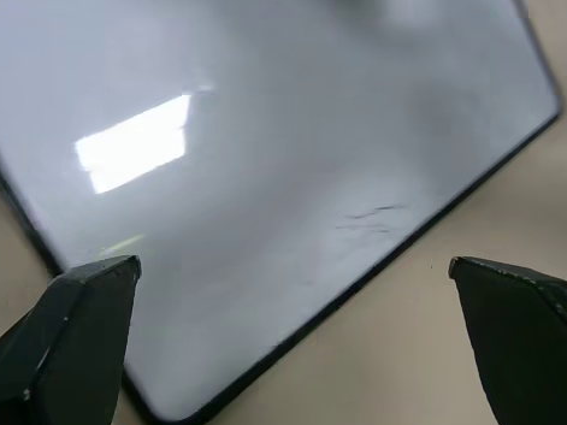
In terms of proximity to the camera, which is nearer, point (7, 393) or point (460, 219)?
point (7, 393)

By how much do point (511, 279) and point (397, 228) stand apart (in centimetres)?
12.5

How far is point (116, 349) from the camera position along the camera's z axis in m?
0.085

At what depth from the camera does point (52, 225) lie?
0.135 m

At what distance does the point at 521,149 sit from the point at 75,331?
0.272 metres

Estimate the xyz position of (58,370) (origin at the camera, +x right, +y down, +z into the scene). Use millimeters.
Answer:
(-31, 22, 63)

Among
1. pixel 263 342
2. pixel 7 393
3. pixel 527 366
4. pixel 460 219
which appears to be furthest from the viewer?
pixel 460 219

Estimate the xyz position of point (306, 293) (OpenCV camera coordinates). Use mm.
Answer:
(8, 30, 178)

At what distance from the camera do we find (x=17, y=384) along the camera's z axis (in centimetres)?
5.6

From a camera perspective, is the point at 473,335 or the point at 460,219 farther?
the point at 460,219

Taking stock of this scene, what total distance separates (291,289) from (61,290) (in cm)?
11.1

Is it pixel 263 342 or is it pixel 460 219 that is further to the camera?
pixel 460 219

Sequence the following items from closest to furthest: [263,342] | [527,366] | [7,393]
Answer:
[7,393], [527,366], [263,342]

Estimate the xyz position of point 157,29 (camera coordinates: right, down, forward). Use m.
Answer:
(-0.044, -0.063, 0.164)

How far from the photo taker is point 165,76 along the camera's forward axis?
0.164 m

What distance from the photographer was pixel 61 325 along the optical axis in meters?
0.064

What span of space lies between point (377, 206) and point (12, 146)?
139 mm

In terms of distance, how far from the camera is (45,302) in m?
0.068

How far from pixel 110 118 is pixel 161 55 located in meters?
0.031

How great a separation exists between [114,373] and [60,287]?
2.3 centimetres

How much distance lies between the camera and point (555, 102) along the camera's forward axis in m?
0.309

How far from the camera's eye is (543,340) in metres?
0.075

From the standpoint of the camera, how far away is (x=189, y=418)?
14.5cm
